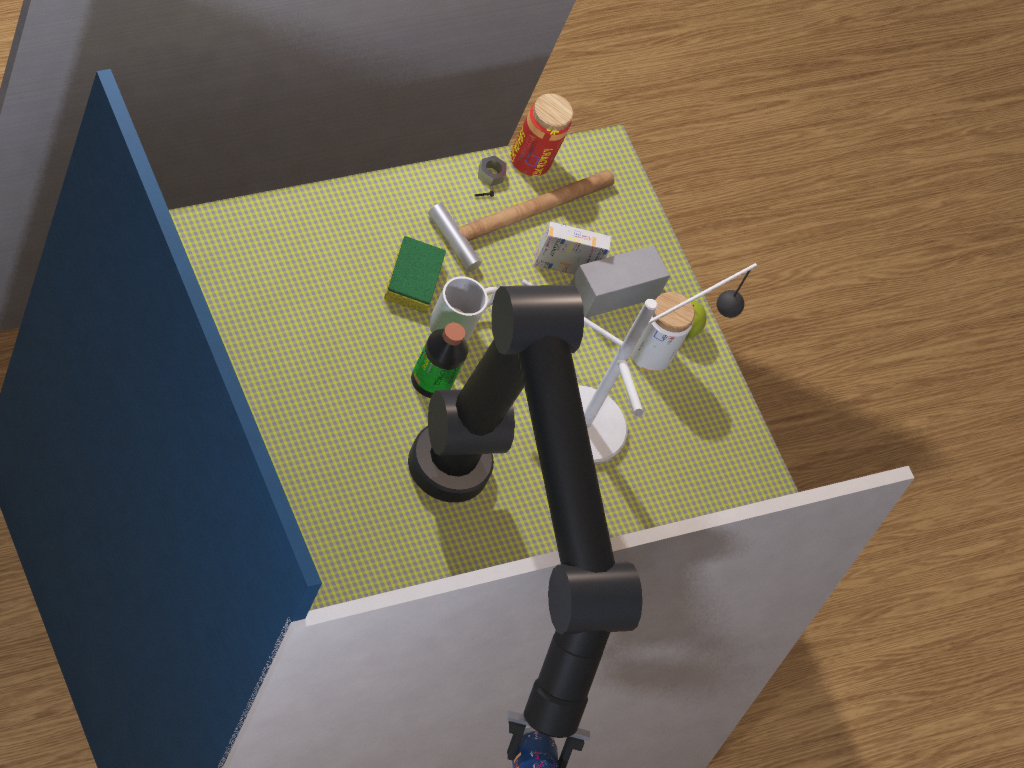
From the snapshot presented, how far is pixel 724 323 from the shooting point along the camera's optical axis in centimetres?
636.4

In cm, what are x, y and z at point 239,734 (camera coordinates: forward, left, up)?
(499.0, 36.9, -47.5)

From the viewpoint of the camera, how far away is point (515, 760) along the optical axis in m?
4.91

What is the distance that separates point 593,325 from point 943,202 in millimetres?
1630

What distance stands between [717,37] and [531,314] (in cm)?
198.0

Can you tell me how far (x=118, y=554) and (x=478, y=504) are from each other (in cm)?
52.9

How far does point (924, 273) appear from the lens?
6542 millimetres

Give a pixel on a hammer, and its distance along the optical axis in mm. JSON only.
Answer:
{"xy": [510, 216], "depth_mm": 5489}

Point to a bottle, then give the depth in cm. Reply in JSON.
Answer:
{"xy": [440, 360], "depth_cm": 523.2}

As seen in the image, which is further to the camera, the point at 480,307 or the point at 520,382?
the point at 480,307

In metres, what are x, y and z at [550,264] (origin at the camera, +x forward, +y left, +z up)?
(5.477, -0.057, 0.178)

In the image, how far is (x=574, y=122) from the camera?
6.51 metres

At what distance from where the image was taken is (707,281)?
21.003 ft

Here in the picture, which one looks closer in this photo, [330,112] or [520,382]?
[520,382]

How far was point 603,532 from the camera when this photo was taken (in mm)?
4816

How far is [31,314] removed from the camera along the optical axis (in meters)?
5.45

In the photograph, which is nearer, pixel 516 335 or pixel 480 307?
pixel 516 335

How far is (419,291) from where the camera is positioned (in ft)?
17.60

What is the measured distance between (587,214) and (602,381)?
404 millimetres
